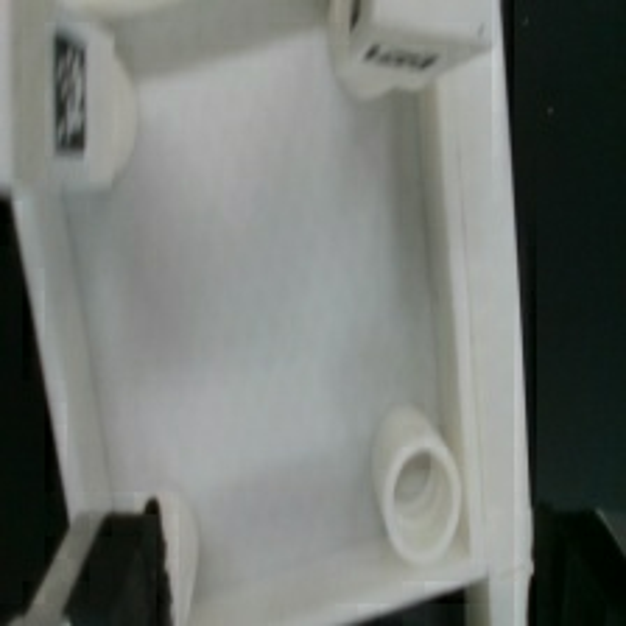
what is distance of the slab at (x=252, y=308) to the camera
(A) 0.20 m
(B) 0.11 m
A
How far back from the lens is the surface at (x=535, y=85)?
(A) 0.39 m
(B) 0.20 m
B
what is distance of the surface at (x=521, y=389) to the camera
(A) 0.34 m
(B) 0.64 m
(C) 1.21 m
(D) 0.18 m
D
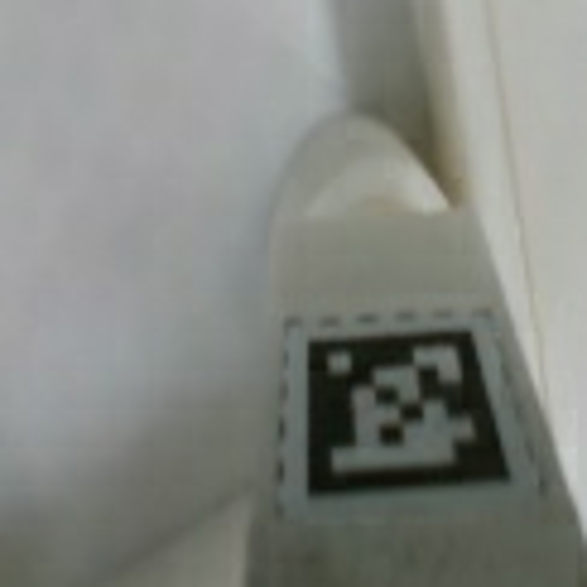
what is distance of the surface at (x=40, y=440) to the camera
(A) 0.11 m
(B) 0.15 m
B
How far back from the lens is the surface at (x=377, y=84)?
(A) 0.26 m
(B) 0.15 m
B
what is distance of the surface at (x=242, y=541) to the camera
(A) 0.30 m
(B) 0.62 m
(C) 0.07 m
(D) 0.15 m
D
